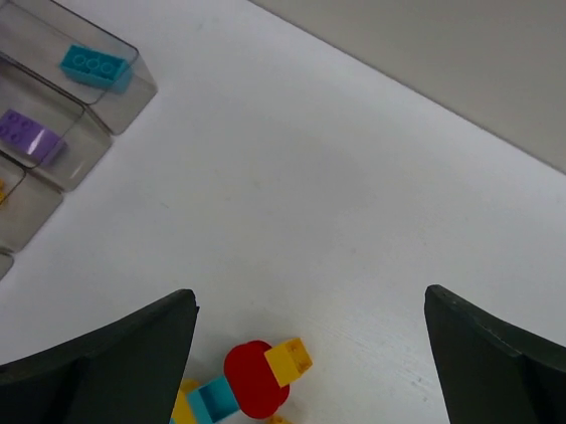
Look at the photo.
Question: Would the gripper be moving away from the large purple lego seen at <21, 133> if it shifted to the right? (Y/N)
Answer: Y

Question: Moving the gripper 10 centimeters ahead, are its fingertips carried past the large purple lego seen at <21, 133>? (Y/N)
Answer: N

